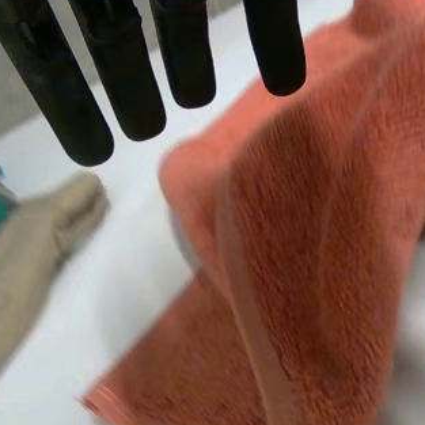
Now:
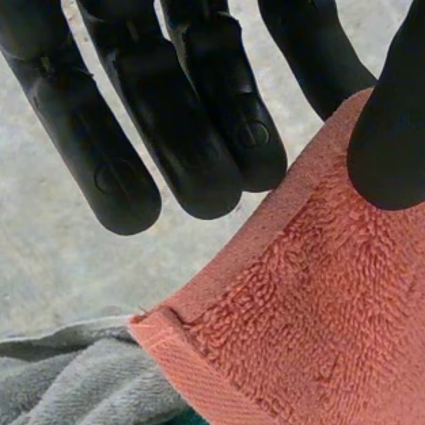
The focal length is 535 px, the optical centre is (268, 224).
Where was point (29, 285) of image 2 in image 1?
out of view
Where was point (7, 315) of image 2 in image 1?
out of view
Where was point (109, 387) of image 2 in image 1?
out of view
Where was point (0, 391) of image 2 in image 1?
out of view
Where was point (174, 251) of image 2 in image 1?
out of view
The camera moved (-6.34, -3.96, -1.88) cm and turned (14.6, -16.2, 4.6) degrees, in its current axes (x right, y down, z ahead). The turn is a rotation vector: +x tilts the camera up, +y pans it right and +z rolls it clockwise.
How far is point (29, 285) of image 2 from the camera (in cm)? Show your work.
In image 1: out of view, so can't triangulate
Estimated depth ≈ 67.5 cm
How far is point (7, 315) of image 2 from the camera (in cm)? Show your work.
In image 1: out of view, so can't triangulate
Estimated depth ≈ 68.0 cm
